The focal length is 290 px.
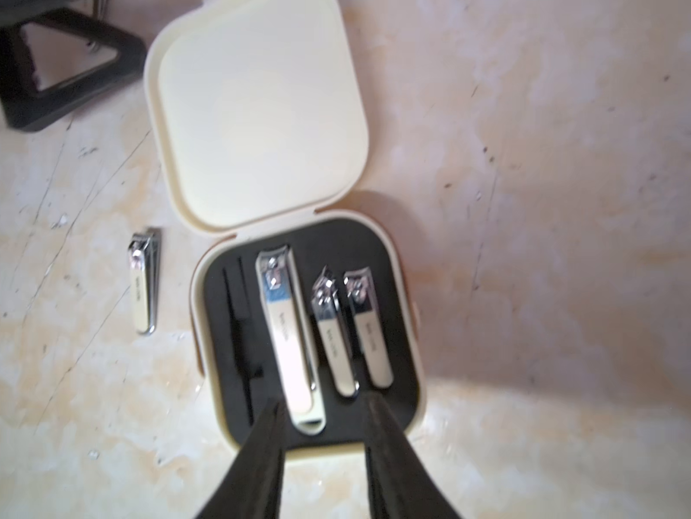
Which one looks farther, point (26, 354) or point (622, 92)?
point (26, 354)

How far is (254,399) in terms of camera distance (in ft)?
0.483

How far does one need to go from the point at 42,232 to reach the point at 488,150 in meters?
0.281

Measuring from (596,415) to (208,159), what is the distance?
22.3 centimetres

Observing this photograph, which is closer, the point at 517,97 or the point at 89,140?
the point at 517,97

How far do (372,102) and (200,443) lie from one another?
203mm

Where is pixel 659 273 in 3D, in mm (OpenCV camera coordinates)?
(138, 6, 142)

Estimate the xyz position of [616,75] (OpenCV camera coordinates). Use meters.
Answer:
(0.124, -0.080, 0.146)

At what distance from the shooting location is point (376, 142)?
0.154 m

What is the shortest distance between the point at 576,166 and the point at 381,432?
0.146 metres

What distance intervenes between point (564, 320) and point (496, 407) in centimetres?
4.9

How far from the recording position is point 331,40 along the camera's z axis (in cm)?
15.0

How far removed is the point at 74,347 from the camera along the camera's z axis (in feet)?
0.574

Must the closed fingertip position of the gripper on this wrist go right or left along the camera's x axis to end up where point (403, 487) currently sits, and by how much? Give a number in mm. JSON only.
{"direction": "right", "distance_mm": 20}

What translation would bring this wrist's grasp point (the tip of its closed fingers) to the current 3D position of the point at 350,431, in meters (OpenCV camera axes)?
(0.010, 0.030, 0.051)

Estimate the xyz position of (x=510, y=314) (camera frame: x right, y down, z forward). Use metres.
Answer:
(0.078, 0.024, 0.148)

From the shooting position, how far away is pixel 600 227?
0.145 meters

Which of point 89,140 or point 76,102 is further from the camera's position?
point 89,140

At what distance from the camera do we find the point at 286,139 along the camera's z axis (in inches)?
5.89

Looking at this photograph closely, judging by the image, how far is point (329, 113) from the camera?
15.0 centimetres

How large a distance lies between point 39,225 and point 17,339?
75 millimetres

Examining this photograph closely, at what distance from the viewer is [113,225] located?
173 millimetres

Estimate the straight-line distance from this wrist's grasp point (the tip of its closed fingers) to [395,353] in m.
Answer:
0.057

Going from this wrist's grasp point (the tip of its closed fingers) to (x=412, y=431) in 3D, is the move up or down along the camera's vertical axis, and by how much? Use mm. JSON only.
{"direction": "down", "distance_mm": 26}

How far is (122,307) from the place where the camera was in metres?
0.171
